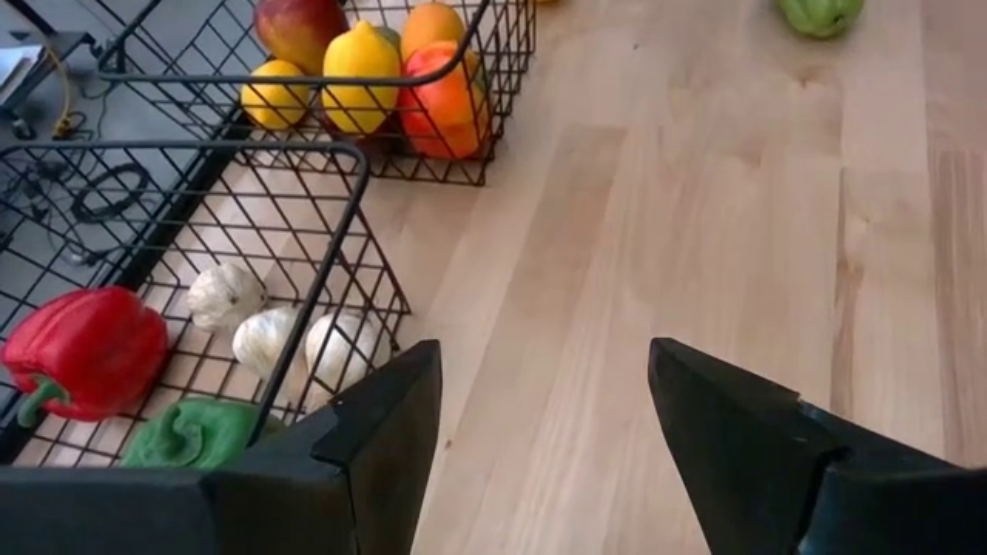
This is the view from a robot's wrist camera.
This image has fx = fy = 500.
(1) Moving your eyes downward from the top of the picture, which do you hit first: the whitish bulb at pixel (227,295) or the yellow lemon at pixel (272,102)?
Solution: the yellow lemon
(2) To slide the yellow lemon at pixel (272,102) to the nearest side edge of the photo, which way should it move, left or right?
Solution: left
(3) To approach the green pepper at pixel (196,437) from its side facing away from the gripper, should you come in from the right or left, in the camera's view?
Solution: left
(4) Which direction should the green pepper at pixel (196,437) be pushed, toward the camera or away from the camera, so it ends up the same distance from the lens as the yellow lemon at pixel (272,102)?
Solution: away from the camera
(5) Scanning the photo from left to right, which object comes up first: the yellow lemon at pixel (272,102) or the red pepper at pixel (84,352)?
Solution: the red pepper
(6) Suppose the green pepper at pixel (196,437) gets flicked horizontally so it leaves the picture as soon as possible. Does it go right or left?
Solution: left
